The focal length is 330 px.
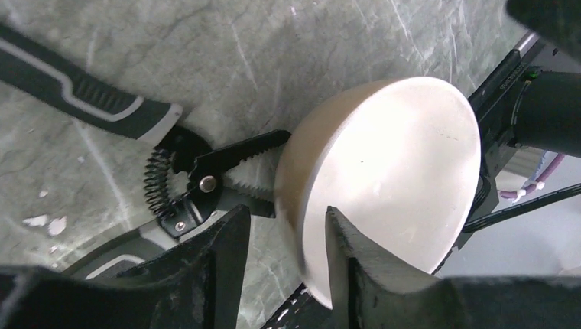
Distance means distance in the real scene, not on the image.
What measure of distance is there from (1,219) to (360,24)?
0.190 meters

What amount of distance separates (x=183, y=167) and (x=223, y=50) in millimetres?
56

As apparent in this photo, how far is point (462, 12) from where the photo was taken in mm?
224

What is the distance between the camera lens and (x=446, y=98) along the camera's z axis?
151mm

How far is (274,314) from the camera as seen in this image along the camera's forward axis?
0.709 ft

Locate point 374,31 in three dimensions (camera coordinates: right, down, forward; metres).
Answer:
(0.049, -0.077, 0.192)

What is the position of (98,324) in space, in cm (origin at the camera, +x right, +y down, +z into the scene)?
(-2.9, 2.4, 5.0)

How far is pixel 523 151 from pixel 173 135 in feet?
1.052

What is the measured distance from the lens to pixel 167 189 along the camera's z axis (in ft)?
0.506

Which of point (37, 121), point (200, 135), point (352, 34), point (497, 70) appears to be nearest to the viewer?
point (37, 121)

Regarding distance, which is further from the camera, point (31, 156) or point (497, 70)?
point (497, 70)

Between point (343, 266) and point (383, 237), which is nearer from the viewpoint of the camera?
point (343, 266)

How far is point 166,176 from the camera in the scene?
15.2 centimetres

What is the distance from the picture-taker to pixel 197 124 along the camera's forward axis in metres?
0.157

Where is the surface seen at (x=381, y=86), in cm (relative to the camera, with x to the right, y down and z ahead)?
(3.7, -3.1, 13.2)

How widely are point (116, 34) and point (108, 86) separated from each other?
2.1 cm

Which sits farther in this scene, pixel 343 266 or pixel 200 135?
pixel 200 135

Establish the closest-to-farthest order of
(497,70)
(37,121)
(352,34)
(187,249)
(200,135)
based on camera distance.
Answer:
(187,249)
(37,121)
(200,135)
(352,34)
(497,70)

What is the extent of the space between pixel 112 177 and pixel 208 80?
0.060m

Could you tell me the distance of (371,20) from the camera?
18.9cm

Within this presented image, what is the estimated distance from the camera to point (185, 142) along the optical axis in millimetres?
150

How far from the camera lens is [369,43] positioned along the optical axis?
19.3 cm

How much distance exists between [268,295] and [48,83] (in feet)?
0.527
